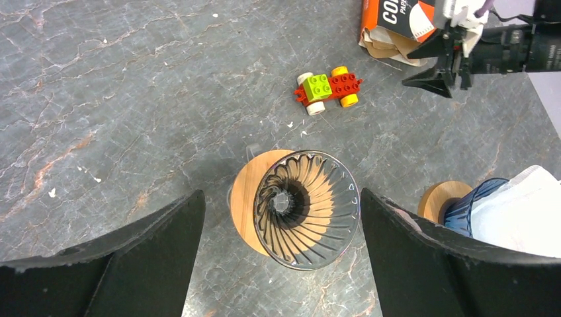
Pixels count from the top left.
Operator question: is the toy brick car to the gripper's left in this view?
no
Determine if the end effector, advanced 10 cm along its pointing direction, would still be short of the toy brick car.
yes
